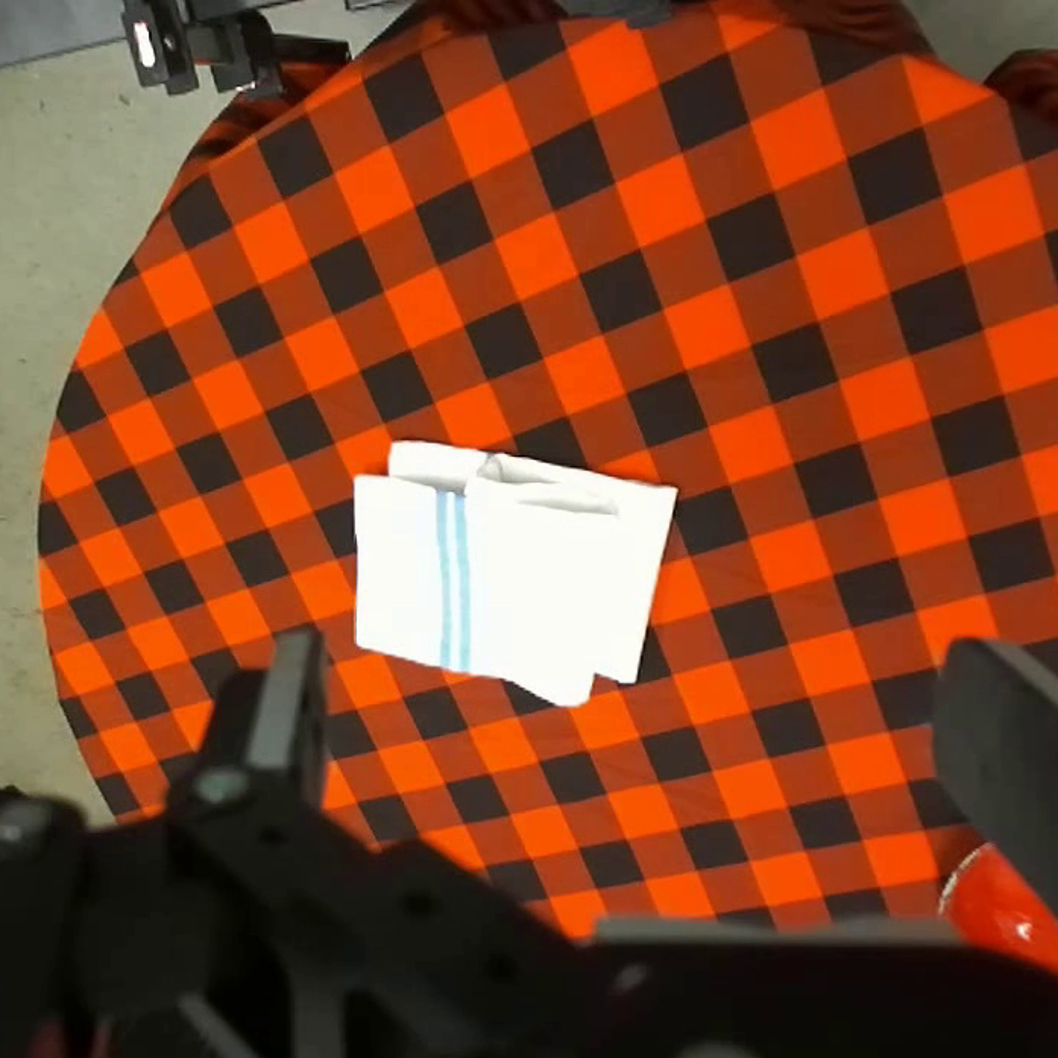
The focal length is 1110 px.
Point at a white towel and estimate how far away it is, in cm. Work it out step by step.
Position in the image: (507, 544)
Opposite edges: (357, 544), (650, 603)
Size in the image = √((650 - 357)² + (603 - 544)²) = 299 px
Actual size ≈ 20.8 cm
Depth = focal length · actual size / size in the image = 1110 · 20.8 / 299 = 77.2 cm
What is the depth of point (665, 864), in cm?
84.5
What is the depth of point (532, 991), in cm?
8.2
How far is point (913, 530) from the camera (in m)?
0.690
